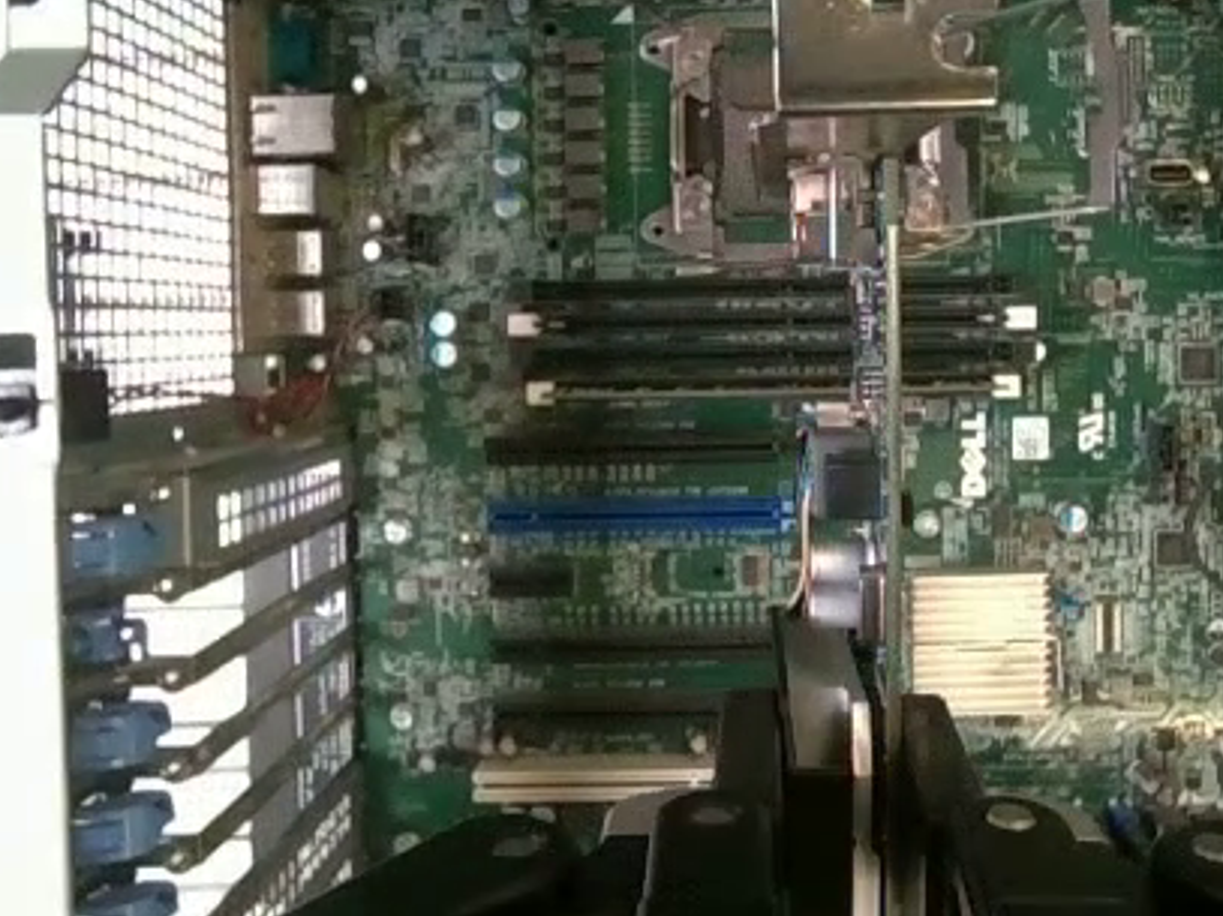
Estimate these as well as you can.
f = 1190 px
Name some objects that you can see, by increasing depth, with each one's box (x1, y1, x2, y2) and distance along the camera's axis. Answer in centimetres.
black memory slot: [526, 276, 847, 309], 35.4 cm
black memory slot: [541, 300, 850, 339], 35.8 cm
black memory slot: [484, 426, 793, 469], 36.0 cm
black memory slot: [529, 345, 853, 390], 36.1 cm
black memory slot: [532, 318, 850, 366], 36.2 cm
black memory slot: [493, 625, 769, 664], 36.4 cm
blue expansion slot: [487, 496, 793, 538], 36.4 cm

